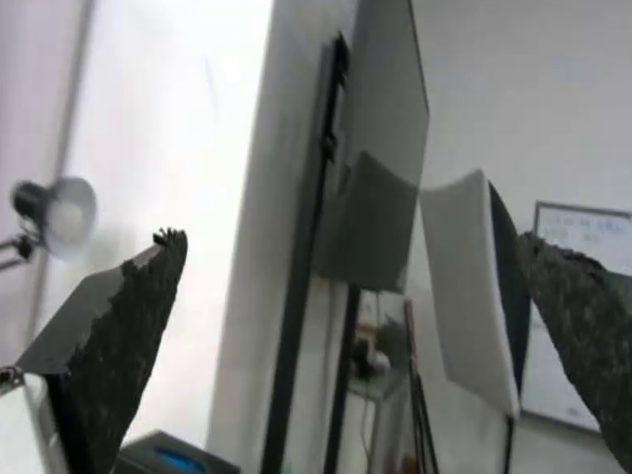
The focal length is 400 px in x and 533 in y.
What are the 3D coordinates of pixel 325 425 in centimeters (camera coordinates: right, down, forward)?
(3.6, 52.2, 145.4)

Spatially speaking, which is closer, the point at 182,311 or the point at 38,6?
the point at 182,311

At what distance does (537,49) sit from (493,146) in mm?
588

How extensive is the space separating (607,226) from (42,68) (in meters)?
2.827

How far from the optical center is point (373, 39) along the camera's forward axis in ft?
2.627

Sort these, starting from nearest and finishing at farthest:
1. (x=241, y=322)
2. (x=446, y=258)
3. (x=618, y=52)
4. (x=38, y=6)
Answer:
(x=241, y=322), (x=38, y=6), (x=446, y=258), (x=618, y=52)

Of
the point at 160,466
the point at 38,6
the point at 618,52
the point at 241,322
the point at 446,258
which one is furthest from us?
the point at 618,52

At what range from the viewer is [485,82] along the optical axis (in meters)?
2.916

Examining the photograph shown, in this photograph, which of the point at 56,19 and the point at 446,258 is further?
the point at 446,258

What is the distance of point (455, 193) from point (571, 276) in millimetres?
1632

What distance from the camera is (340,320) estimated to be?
4.774 ft

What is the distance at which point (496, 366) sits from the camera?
155.4 centimetres

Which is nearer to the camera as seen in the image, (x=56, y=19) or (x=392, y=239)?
(x=56, y=19)

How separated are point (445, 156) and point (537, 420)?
1497 mm

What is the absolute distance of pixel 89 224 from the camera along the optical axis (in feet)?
2.764

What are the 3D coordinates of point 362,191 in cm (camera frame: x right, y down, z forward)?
(10.6, -7.7, 91.2)

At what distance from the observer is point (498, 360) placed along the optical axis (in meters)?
1.538

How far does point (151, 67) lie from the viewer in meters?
0.932

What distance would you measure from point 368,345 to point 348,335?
82.9 cm

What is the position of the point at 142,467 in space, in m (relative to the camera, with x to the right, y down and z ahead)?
(-0.306, 0.307, 0.699)

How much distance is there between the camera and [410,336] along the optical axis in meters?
2.721

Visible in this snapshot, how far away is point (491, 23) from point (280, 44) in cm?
265.4

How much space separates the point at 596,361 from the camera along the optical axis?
0.090 metres
